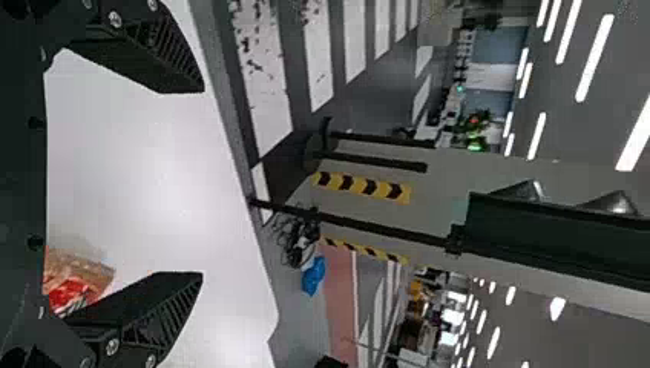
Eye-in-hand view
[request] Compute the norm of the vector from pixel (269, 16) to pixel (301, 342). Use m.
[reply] 2.710
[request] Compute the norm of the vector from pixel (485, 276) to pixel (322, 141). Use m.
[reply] 1.632
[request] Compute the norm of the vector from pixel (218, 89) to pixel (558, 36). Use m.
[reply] 8.586
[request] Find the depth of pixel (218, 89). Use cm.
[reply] 156.2
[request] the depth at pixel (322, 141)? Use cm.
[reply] 279.4
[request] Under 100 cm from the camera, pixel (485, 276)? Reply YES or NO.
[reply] NO
